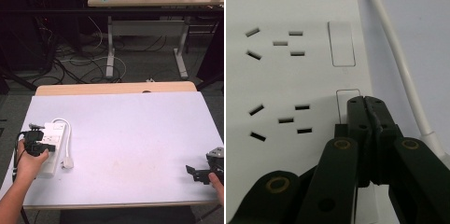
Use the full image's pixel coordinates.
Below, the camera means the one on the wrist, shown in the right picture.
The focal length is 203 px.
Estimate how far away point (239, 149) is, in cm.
9.9
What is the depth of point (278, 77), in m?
0.111
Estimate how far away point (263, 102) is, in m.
0.106
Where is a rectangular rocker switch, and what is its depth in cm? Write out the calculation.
Position in the image: (341, 43)
Edge pixels: (331, 45), (352, 42)
Apparent span = sqrt((352 - 331)^2 + (45 - 42)^2) = 21 px
Actual span: about 1.3 cm
Depth = focal length * actual span / apparent span = 203 * 1.3 / 21 = 12.6 cm
